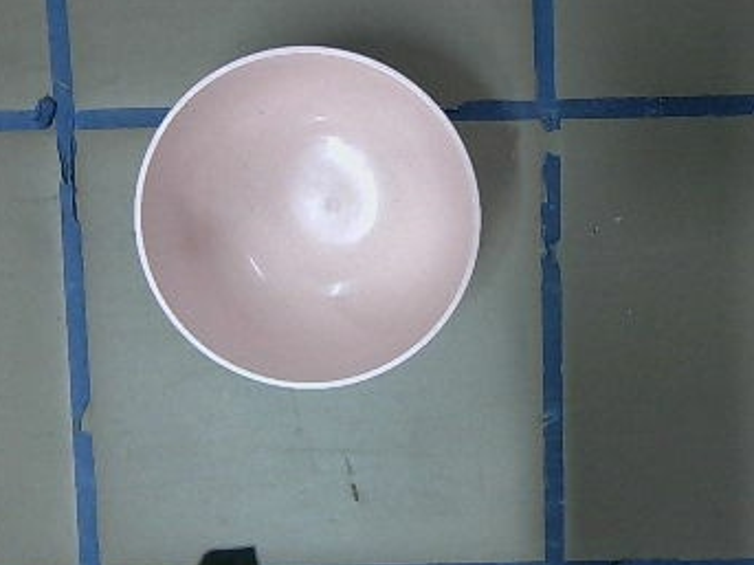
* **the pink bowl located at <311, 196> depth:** 50.0 centimeters
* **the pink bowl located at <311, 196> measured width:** 14.8 centimeters
